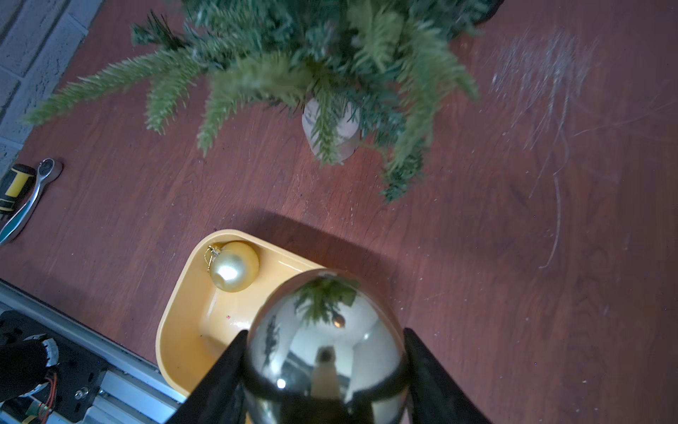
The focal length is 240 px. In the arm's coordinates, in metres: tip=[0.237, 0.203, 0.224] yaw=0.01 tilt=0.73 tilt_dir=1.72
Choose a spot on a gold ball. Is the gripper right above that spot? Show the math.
Gold ball: at (234, 267)
Going straight down, the gripper lands at: (328, 344)
Gap right in the picture: about -0.132 m
Gap up in the picture: about 0.032 m
Picture right, in the arm's axes = (cos(yaw), sin(yaw)) = (cos(0.01), sin(0.01)) = (1.000, 0.010)
Picture up, in the arm's axes = (-sin(yaw), cos(yaw)) = (-0.010, 1.000)
Move = gap right * picture right + gap up * picture up = -0.132 * (1.000, 0.010) + 0.032 * (-0.010, 1.000) = (-0.132, 0.031) m
Target = tip + move = (0.237, 0.203) + (-0.132, 0.031) = (0.105, 0.234) m
Distance to move = sqrt((-0.132)^2 + 0.031^2) = 0.136 m
Lined up (within 0.02 m)? 0.136 >= 0.02, so no
